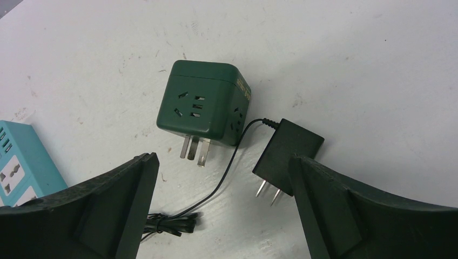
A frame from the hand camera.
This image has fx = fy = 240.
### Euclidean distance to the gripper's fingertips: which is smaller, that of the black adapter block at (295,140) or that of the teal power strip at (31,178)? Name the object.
the black adapter block

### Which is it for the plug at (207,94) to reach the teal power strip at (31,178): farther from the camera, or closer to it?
farther

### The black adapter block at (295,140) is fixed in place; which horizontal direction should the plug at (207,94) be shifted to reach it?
right

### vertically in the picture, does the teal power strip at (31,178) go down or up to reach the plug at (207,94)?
up

